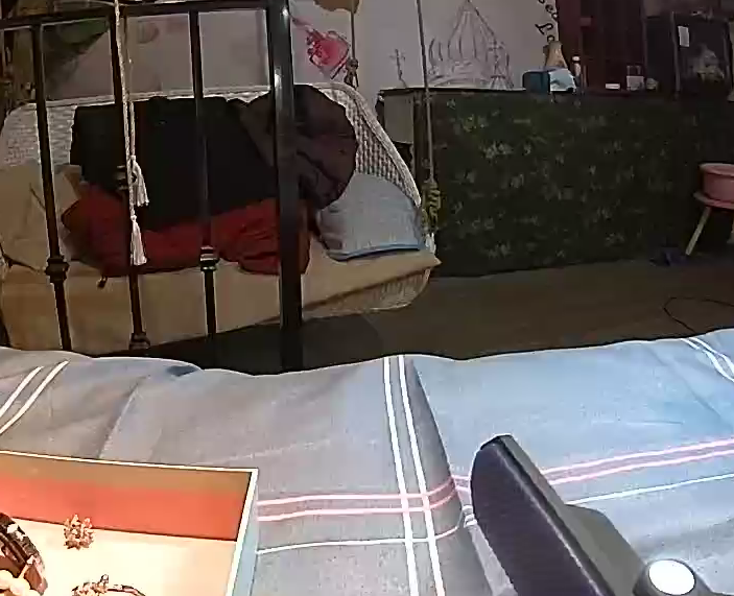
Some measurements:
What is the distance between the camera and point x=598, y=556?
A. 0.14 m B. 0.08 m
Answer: B
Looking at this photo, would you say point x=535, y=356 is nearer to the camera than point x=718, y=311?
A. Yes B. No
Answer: A
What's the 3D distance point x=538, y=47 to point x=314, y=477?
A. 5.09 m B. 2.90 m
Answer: B
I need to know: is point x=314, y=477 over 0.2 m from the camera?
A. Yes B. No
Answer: A
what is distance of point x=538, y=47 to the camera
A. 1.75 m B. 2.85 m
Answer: B
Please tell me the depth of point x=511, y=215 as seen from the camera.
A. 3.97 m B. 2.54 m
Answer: B
